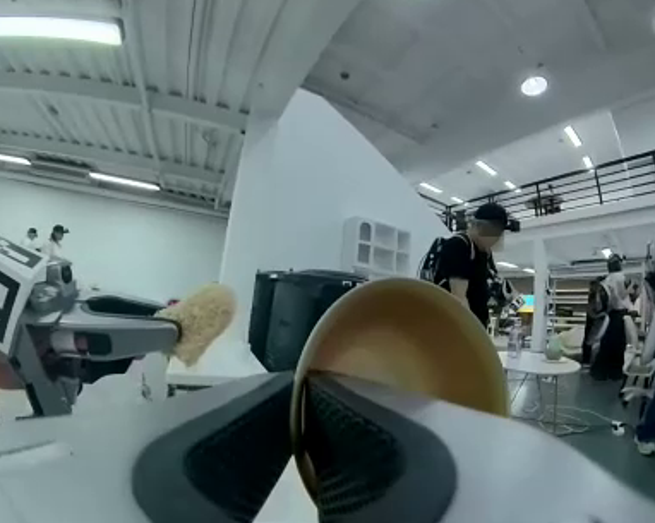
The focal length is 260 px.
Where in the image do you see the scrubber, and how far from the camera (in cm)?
(201,318), 23.0 cm

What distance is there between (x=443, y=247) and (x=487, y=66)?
5227 millimetres

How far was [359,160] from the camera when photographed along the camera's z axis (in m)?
3.451

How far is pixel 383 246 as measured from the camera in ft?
11.086

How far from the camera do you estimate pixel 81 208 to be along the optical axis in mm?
3218

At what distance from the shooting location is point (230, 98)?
2.093m

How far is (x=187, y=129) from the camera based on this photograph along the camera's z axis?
255.7cm

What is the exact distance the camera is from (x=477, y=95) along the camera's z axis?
4860 millimetres

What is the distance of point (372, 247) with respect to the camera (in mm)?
3277

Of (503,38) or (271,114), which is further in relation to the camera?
(503,38)

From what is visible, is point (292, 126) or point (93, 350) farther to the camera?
point (292, 126)

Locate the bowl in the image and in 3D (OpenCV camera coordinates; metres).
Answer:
(410,331), at (0.048, 0.041, 0.146)

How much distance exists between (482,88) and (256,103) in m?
5.458

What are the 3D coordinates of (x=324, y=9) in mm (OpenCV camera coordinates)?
(18, -1352, 1041)

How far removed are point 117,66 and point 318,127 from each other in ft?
7.742

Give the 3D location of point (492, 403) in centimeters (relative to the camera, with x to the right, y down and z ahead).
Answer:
(10.1, 8.6, 13.5)

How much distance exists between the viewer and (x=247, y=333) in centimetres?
184.3

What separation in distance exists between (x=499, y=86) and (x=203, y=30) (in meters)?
6.001

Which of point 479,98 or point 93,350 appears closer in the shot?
point 93,350
